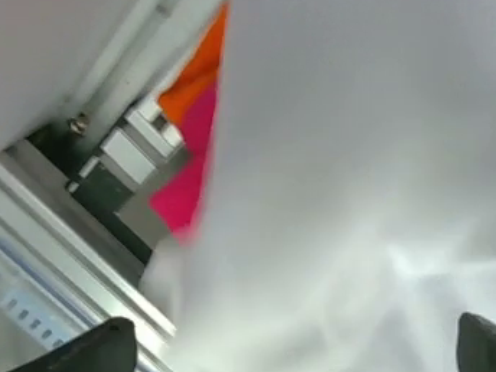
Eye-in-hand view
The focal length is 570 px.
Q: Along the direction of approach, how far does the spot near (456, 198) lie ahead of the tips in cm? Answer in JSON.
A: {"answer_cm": 4.4}
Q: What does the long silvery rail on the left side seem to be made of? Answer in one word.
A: Metal
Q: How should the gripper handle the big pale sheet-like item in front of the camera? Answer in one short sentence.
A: Pinch it gently by an edge and lift slowly so it doesn't snag or tear.
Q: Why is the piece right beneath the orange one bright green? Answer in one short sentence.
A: It isn't green; the piece beneath the orange one is bright pink.
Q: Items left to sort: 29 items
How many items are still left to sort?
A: 29 items
